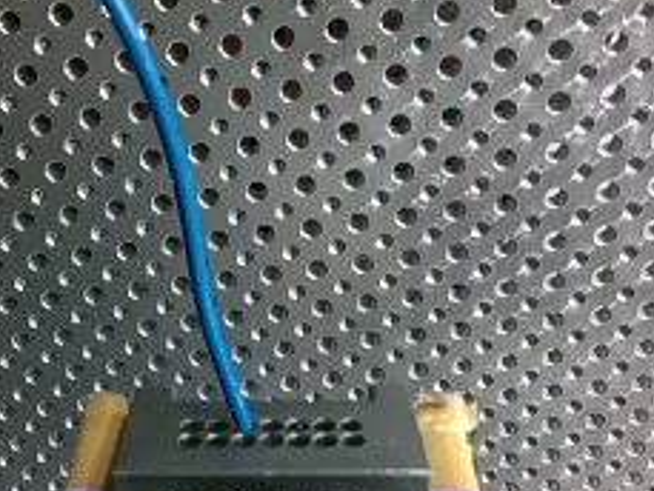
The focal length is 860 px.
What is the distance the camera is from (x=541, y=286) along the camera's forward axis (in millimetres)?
380

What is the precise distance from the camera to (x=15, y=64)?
12.83 inches

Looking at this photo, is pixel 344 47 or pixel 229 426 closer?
pixel 229 426

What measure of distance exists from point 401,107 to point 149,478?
0.841ft

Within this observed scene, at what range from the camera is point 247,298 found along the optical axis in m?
0.381

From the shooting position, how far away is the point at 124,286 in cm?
37.4

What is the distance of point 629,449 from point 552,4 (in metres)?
0.223

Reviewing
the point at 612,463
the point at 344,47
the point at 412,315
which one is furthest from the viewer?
the point at 612,463

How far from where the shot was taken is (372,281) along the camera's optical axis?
376 millimetres

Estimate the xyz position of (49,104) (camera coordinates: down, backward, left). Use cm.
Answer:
(-5.5, -33.4, 10.8)

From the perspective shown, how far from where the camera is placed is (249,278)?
1.226ft

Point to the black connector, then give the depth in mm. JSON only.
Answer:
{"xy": [269, 435], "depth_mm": 110}

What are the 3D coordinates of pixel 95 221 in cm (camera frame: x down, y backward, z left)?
(-1.0, -35.9, 9.8)

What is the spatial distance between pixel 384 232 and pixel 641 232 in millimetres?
106

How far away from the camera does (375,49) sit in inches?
13.08

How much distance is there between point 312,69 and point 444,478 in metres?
0.240

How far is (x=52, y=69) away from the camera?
1.075 ft

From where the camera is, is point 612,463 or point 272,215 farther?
point 612,463
